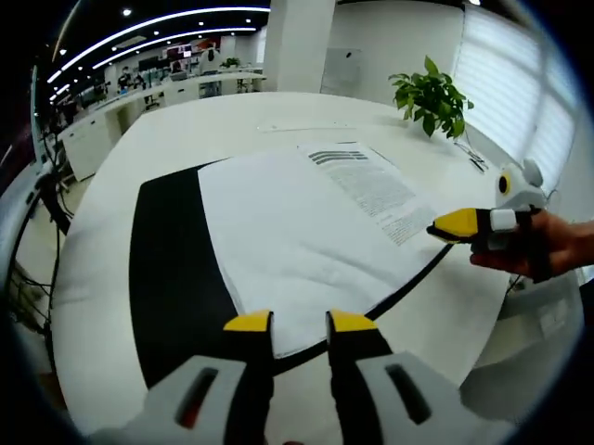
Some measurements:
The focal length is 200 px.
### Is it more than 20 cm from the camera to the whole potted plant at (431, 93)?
yes

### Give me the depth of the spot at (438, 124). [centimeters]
Around 63.2 cm.

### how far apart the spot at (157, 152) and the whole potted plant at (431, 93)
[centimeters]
The distance is about 98.9 cm.

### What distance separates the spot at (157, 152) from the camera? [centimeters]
The depth is 33.2 cm.

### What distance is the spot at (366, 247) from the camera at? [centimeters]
Around 21.1 cm.

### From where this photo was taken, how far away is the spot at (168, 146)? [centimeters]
The depth is 35.4 cm.

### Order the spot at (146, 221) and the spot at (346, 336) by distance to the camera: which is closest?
Should be the spot at (346, 336).

